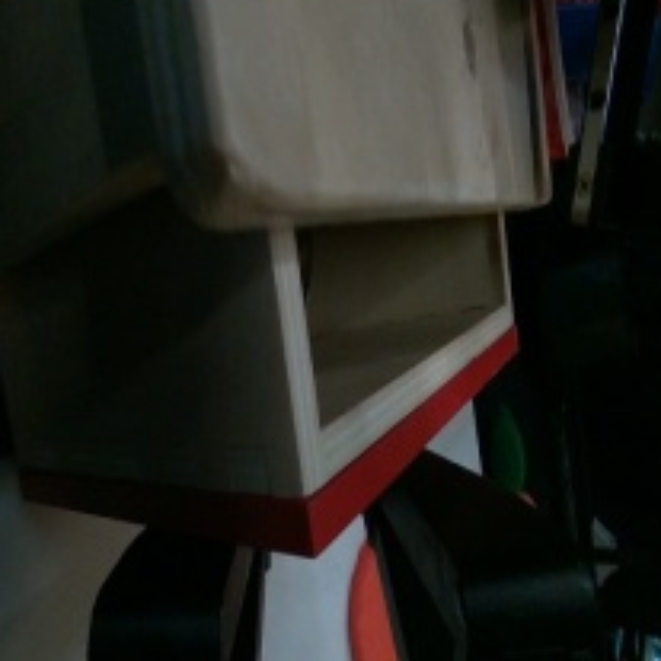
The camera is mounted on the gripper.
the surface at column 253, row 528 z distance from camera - 7.2 cm
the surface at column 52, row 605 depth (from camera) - 11.3 cm
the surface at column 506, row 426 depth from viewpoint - 39.7 cm
